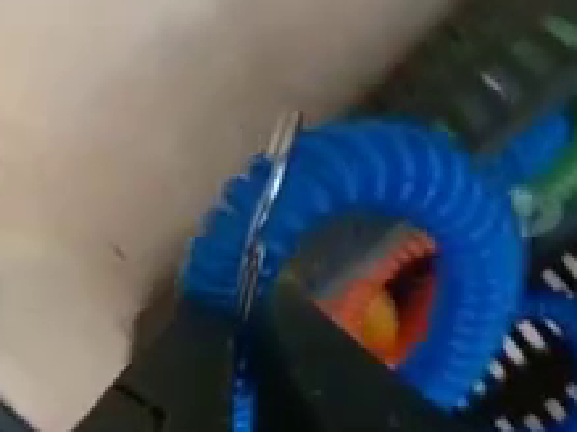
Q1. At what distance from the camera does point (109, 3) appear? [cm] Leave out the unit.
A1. 17.4

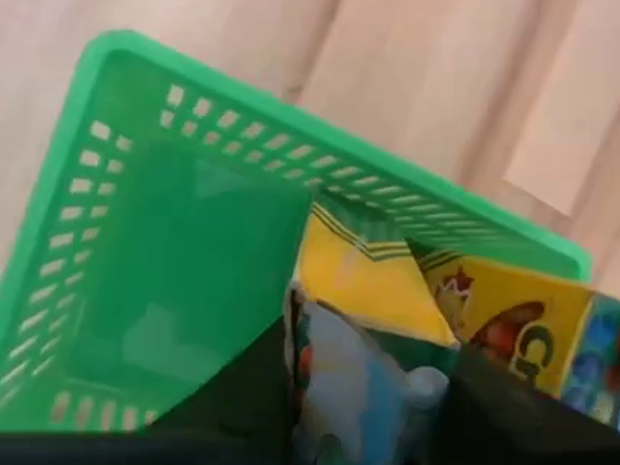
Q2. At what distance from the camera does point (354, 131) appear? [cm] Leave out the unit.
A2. 18.5

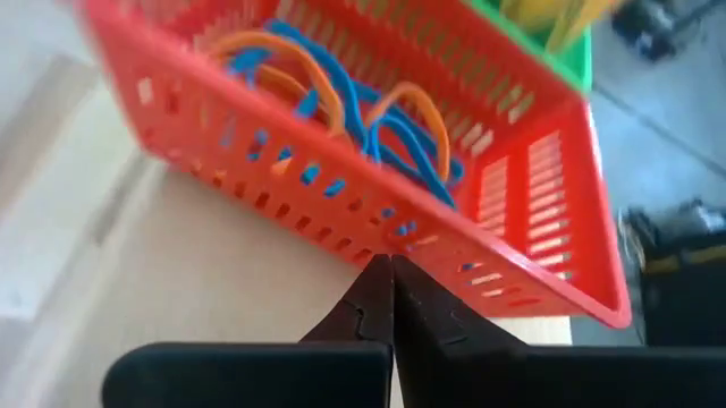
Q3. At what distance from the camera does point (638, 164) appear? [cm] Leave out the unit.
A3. 243.2

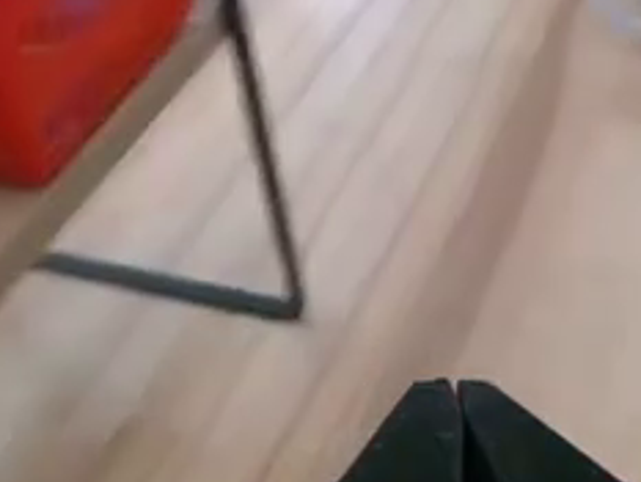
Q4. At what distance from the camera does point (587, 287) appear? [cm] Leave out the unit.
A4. 37.2

